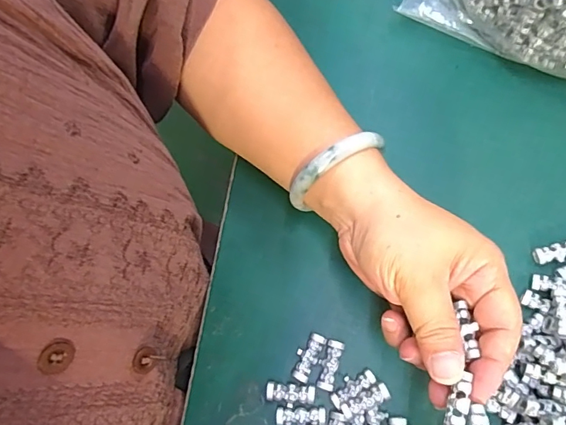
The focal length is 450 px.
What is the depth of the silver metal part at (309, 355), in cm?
28.3
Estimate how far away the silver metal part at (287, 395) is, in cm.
27.6
